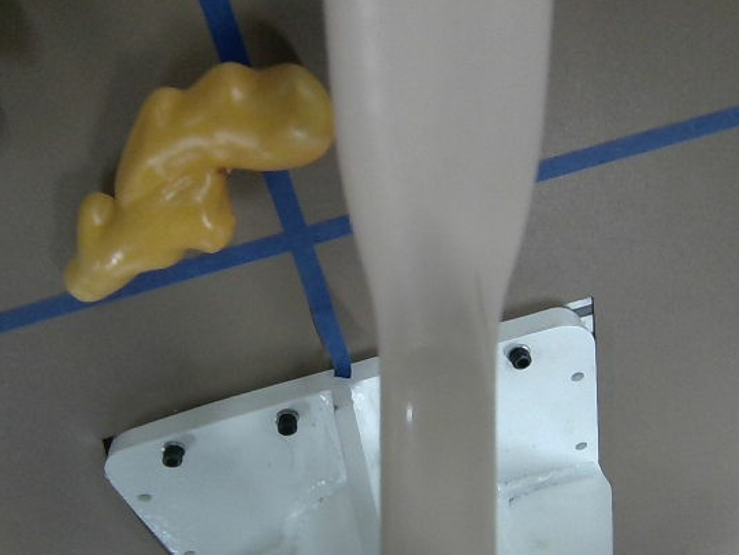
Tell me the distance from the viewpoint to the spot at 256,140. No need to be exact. 218 mm
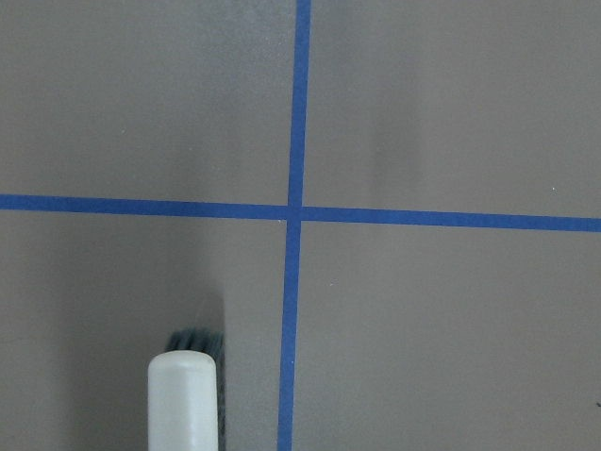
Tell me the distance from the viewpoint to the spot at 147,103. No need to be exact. 290 mm
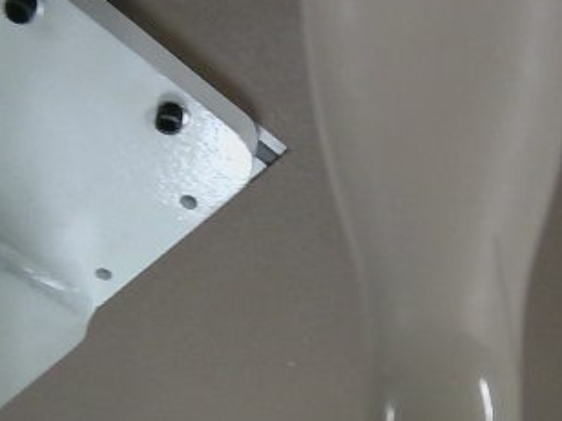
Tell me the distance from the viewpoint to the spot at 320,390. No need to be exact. 426 mm
